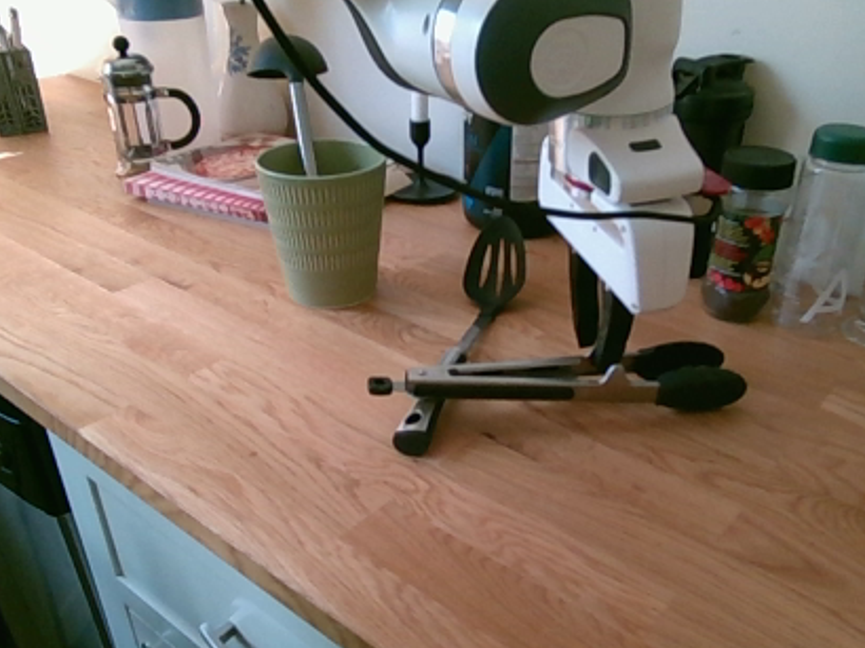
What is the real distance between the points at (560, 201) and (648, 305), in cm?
15.1
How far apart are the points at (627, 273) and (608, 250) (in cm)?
3.4
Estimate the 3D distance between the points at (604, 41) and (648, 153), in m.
0.084
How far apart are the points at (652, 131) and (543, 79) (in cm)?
11.3
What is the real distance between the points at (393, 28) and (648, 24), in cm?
16.3
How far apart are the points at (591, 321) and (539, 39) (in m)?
0.296
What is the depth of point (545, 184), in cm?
70.2
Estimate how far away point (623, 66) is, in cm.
50.9
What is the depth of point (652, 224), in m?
0.542
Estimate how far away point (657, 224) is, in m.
0.543
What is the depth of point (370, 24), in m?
0.551
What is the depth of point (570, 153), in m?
0.573
